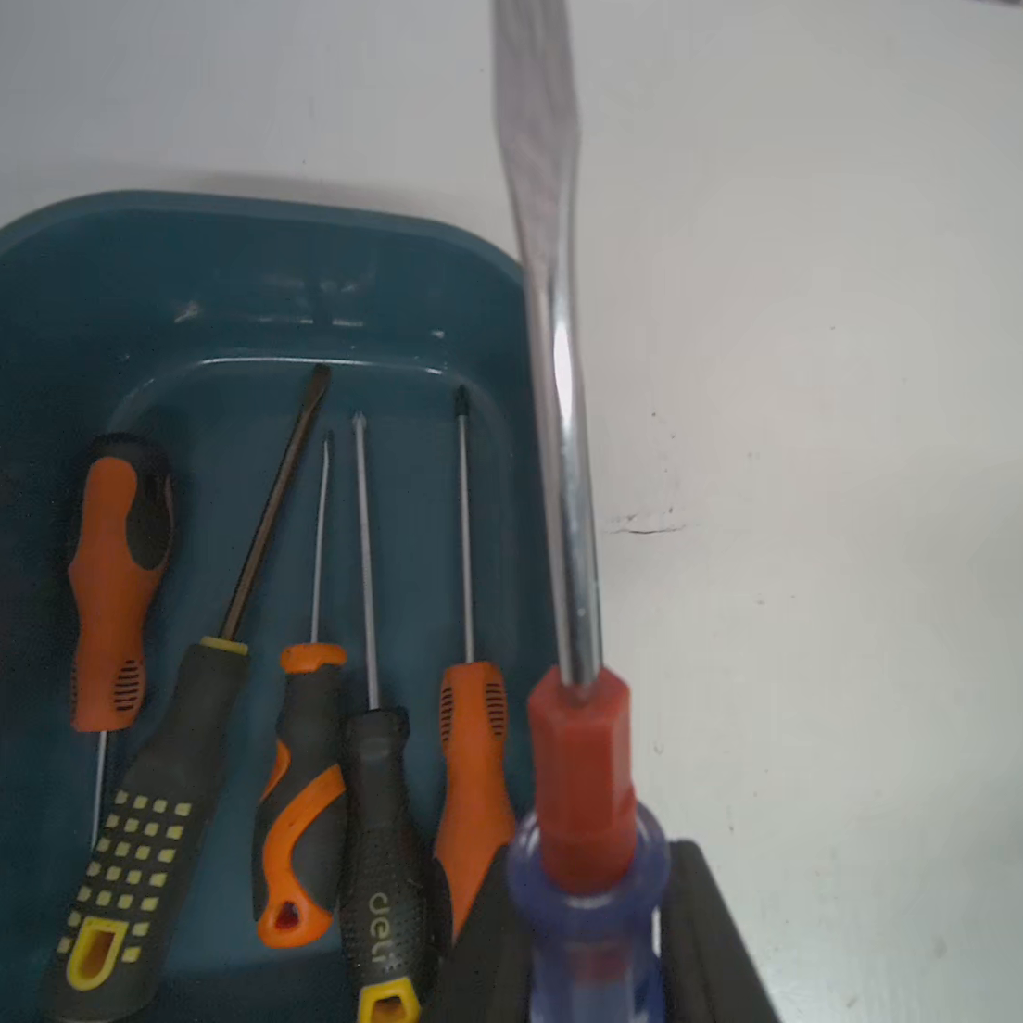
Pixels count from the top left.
Seen through the front of a slide of this image, which side holds the dark teal storage box near column 147, row 314, left or right? Answer: Left.
Would pulling the handle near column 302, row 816 to the left bring it closer to the centre of the photo? Answer: No.
Would shoving the handle rightward bring it closer to the middle of the picture? Answer: Yes.
